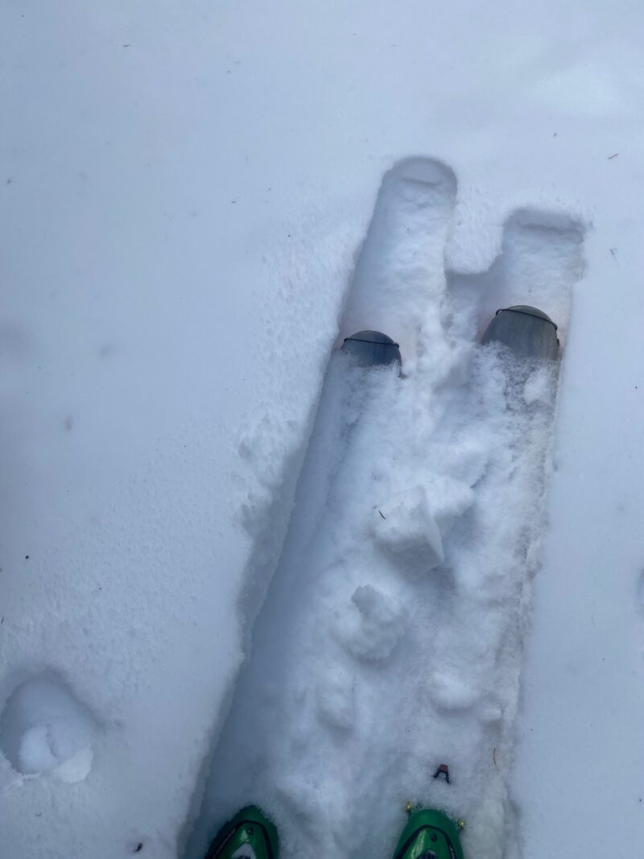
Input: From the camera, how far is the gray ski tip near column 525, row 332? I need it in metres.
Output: 1.41 m
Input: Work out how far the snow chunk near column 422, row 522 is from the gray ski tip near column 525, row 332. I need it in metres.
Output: 0.37 m
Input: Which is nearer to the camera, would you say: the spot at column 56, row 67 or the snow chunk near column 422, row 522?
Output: The snow chunk near column 422, row 522
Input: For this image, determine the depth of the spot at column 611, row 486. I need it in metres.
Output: 1.28 m
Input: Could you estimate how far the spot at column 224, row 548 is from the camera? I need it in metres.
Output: 1.27 m
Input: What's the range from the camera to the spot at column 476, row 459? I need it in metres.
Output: 1.37 m
